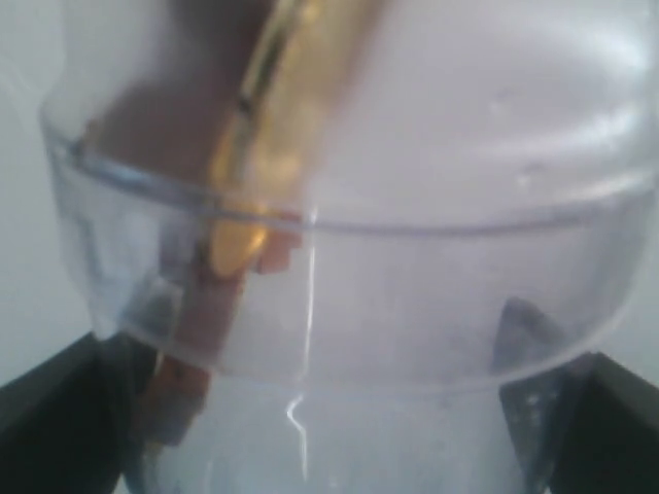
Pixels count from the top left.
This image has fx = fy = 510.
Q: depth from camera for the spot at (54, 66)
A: 333mm
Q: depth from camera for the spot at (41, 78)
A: 334mm
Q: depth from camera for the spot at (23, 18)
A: 324mm
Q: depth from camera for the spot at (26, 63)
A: 330mm
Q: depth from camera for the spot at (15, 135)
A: 346mm
